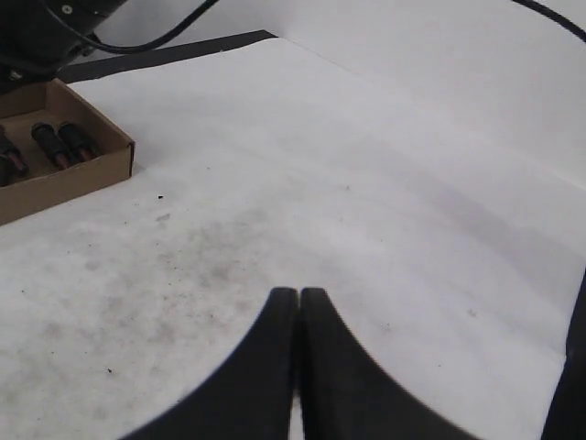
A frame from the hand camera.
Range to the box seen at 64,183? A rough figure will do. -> 39 cm
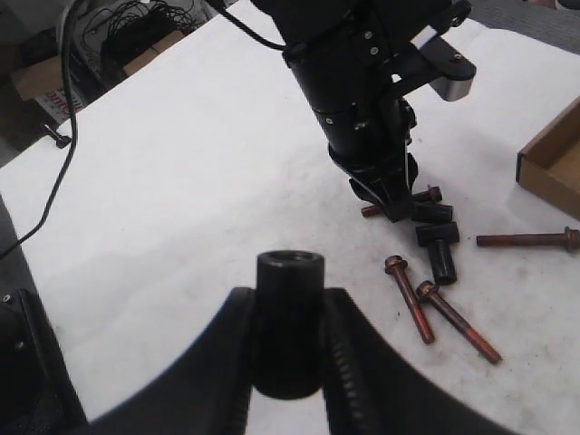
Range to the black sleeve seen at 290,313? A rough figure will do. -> 10 cm
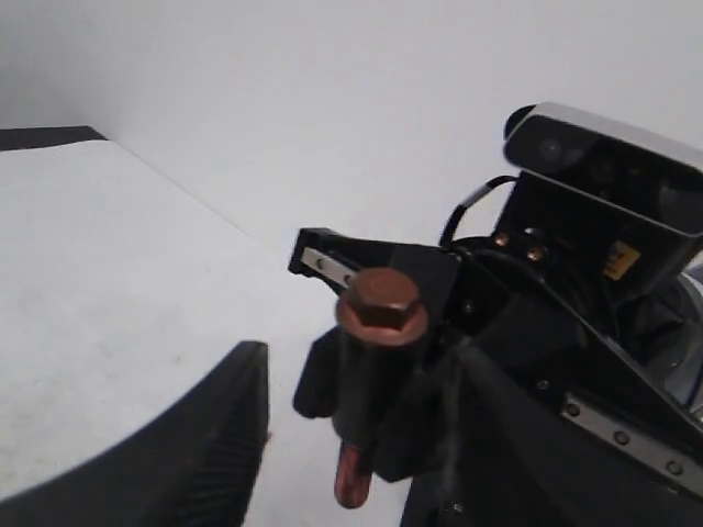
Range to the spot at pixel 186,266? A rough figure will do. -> 65 cm
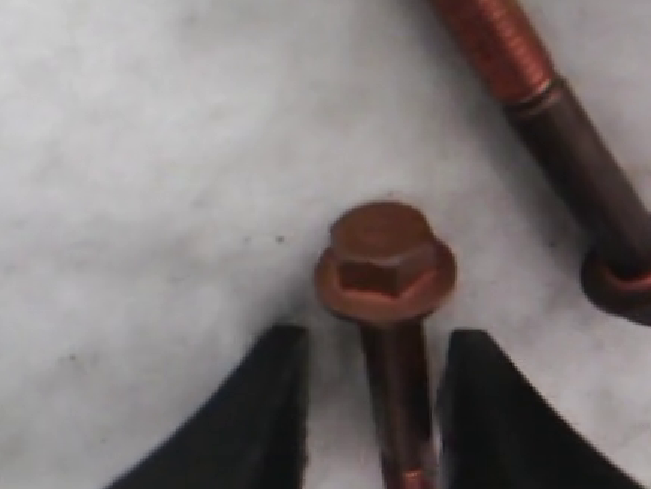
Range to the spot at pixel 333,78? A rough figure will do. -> 10 cm
